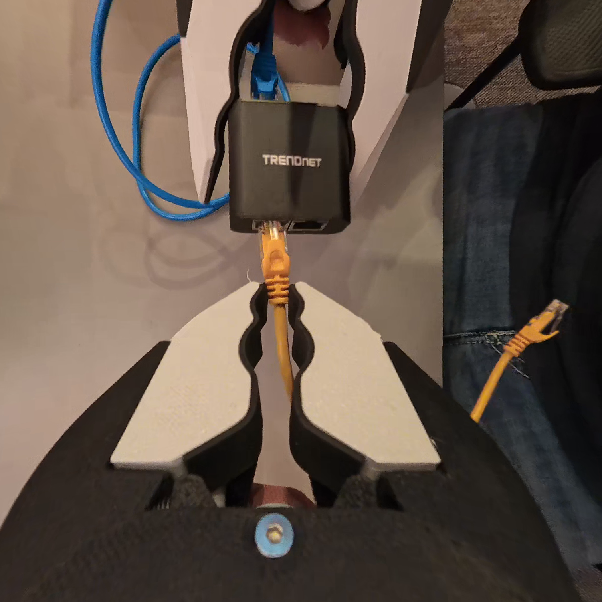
**Question:** Between the small black switch at (289, 165) and the black chair at (598, 12), which is further from where the shot was taken?
**Answer:** The black chair.

**Question:** Depth difference? the grey table at (38, 95) vs. point (601, 280). Round it.
**Answer:** ~2 inches.

**Question:** Identify whichever of point (53, 144) and point (596, 585) lies farther from the camera.
**Answer:** Point (596, 585).

**Question:** Need depth of point (155, 236) from the camera. Round it.
**Answer:** ~12 inches.

**Question:** What is the direct line distance between the small black switch at (289, 165) and the black chair at (598, 12)? Round it.
**Answer:** ~10 inches.

**Question:** What distance is point (147, 101) from the camera at? Round it.
**Answer:** ~12 inches.

**Question:** Please give distance of the grey table at (38, 95) from point (596, 585). Round it.
**Answer:** ~68 inches.

**Question:** What is the depth value of point (56, 14)? Round it.
**Answer:** ~12 inches.

